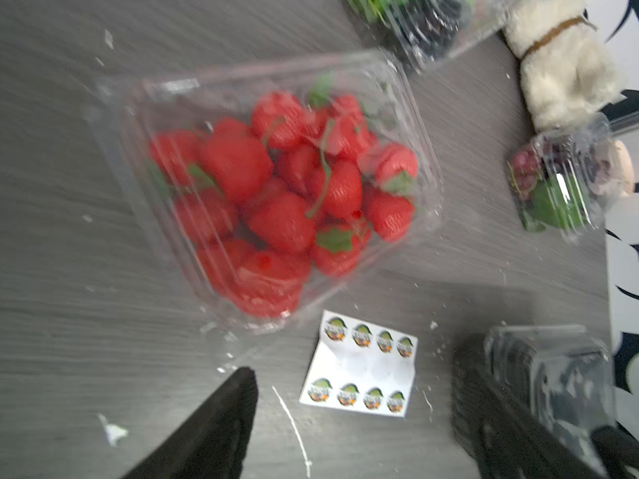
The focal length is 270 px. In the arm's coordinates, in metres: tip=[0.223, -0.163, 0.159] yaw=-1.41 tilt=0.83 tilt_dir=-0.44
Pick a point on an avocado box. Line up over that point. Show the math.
Avocado box: at (360, 378)
Spot straight below the gripper: (263, 328)
Error right in the image ≈ 0.091 m
Error up in the image ≈ -0.049 m
Image right, in the arm's axes = (cos(yaw), sin(yaw)) = (cos(-1.41), sin(-1.41)) = (0.160, -0.987)
Image up, in the arm's axes = (-sin(yaw), cos(yaw)) = (0.987, 0.160)
Move = error right × image right + error up × image up = 0.091 × (0.160, -0.987) + (-0.049) × (0.987, 0.160) = (-0.034, -0.098) m
Goal = tip + move = (0.223, -0.163) + (-0.034, -0.098) = (0.189, -0.261) m
Distance to move = √((-0.034)² + (-0.098)²) = 0.104 m
Lined up before moving (within 0.02 m)? 0.104 ≥ 0.02, so no
